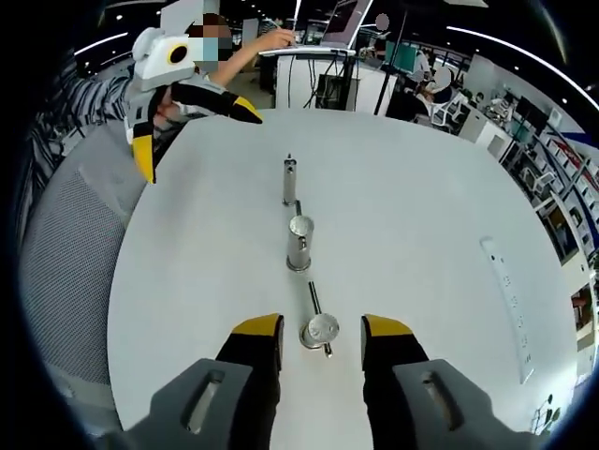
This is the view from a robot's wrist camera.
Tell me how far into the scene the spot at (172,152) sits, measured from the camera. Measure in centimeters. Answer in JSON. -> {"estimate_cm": 31.0}
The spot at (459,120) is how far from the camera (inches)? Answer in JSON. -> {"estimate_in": 92.6}
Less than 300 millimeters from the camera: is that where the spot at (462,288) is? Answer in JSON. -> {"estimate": true}
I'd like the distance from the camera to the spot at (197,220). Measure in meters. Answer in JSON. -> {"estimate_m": 0.222}
